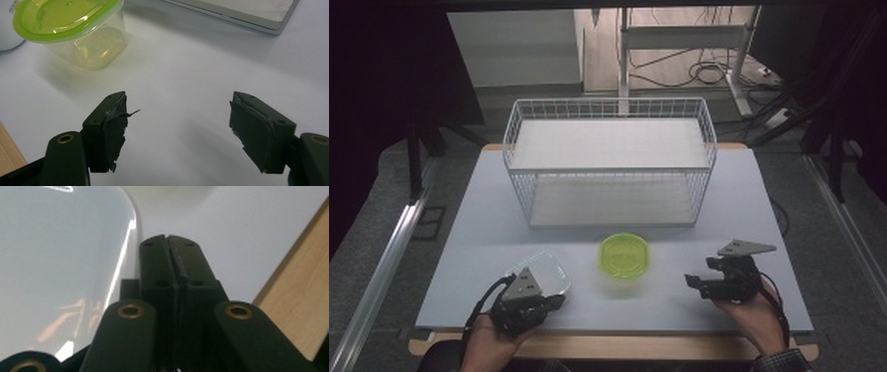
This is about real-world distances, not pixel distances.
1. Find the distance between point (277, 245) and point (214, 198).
about 0.049 metres
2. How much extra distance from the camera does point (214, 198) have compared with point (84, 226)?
about 0.027 metres
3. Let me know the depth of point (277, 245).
about 0.195 metres
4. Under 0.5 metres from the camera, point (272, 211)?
yes
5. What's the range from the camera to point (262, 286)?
about 0.180 metres
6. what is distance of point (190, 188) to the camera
about 0.205 metres
